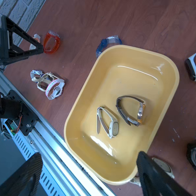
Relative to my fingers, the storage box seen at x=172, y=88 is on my right.
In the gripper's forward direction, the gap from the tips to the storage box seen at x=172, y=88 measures 11.4 cm.
